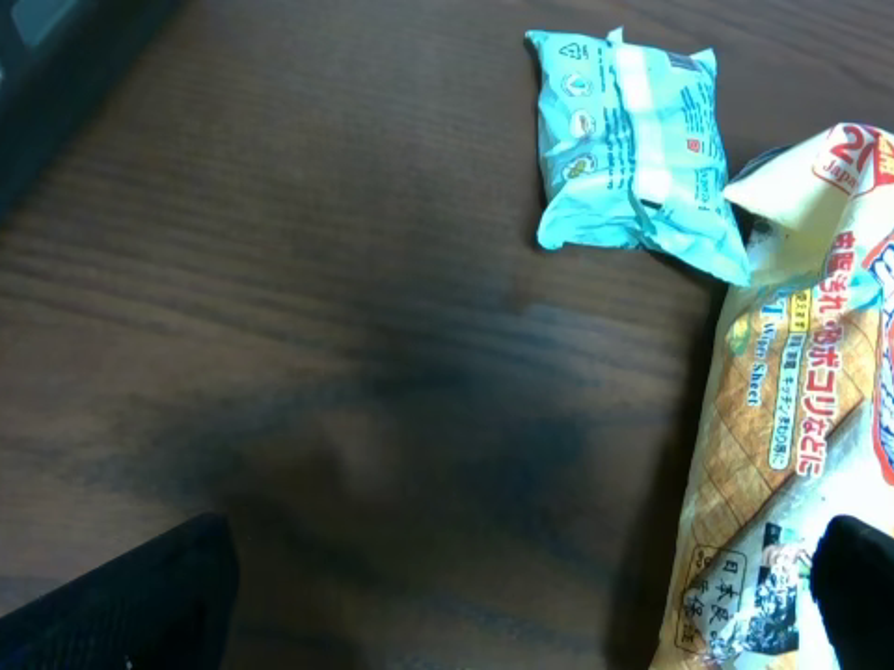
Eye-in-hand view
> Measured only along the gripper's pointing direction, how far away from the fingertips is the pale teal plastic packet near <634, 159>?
6.1 in in the pointing direction.
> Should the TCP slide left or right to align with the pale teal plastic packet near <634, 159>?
Right, no doubt.
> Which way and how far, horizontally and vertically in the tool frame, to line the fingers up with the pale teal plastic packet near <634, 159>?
Go 1.6 in to the right and 1.3 in up.
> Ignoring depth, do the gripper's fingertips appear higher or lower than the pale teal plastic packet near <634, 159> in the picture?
The gripper's fingertips are lower in the picture.
